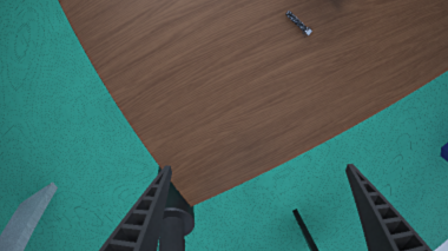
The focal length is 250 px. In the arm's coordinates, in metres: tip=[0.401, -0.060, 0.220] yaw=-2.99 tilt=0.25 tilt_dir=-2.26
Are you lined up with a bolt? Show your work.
Bolt: pixel (298, 24)
Spot straight below the gripper: (215, 71)
Gap right in the picture ≈ 0.127 m
Gap up in the picture ≈ 0.073 m
Picture right, in the arm's axes = (cos(yaw), sin(yaw)) = (cos(-2.99), sin(-2.99)) = (-0.989, -0.151)
Picture up, in the arm's axes = (-sin(yaw), cos(yaw)) = (0.151, -0.989)
Move = gap right * picture right + gap up * picture up = 0.127 * (-0.989, -0.151) + 0.073 * (0.151, -0.989) = (-0.115, -0.091) m
Goal = tip + move = (0.401, -0.060) + (-0.115, -0.091) = (0.286, -0.151) m
Distance to move = sqrt((-0.115)^2 + (-0.091)^2) = 0.147 m
Lined up (within 0.02 m)? 0.147 >= 0.02, so no
